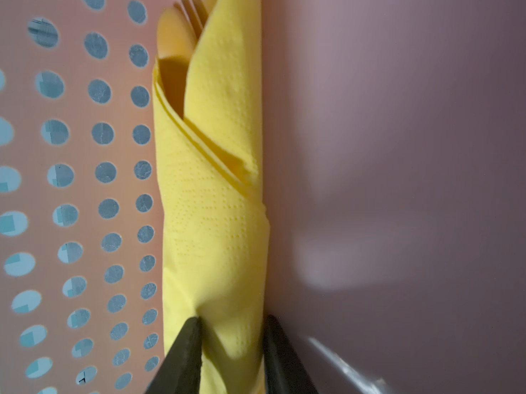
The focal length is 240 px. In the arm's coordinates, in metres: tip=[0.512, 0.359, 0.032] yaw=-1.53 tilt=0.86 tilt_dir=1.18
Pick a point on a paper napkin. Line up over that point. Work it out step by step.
Paper napkin: at (212, 234)
Where the gripper would land: (231, 333)
Error right in the picture ≈ 0.003 m
Error up in the picture ≈ 0.041 m
Picture right, in the arm's axes = (cos(yaw), sin(yaw)) = (cos(-1.53), sin(-1.53)) = (0.041, -0.999)
Picture up, in the arm's axes = (-sin(yaw), cos(yaw)) = (0.999, 0.041)
Move = error right × picture right + error up × picture up = 0.003 × (0.041, -0.999) + 0.041 × (0.999, 0.041) = (0.041, -0.001) m
New position = tip + move = (0.512, 0.359) + (0.041, -0.001) = (0.553, 0.358) m
Length of the move = √(0.041² + (-0.001)²) = 0.041 m
Lined up before moving (within 0.02 m)? 0.041 ≥ 0.02, so no
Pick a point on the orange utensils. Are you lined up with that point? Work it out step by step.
Orange utensils: at (176, 45)
Where the gripper would land: (231, 333)
Error right in the picture ≈ -0.021 m
Error up in the picture ≈ 0.103 m
Picture right, in the arm's axes = (cos(yaw), sin(yaw)) = (cos(-1.53), sin(-1.53)) = (0.041, -0.999)
Picture up, in the arm's axes = (-sin(yaw), cos(yaw)) = (0.999, 0.041)
Move = error right × picture right + error up × picture up = -0.021 × (0.041, -0.999) + 0.103 × (0.999, 0.041) = (0.102, 0.025) m
New position = tip + move = (0.512, 0.359) + (0.102, 0.025) = (0.614, 0.384) m
Length of the move = √(0.102² + 0.025²) = 0.105 m
Lined up (within 0.02 m)? 0.105 ≥ 0.02, so no
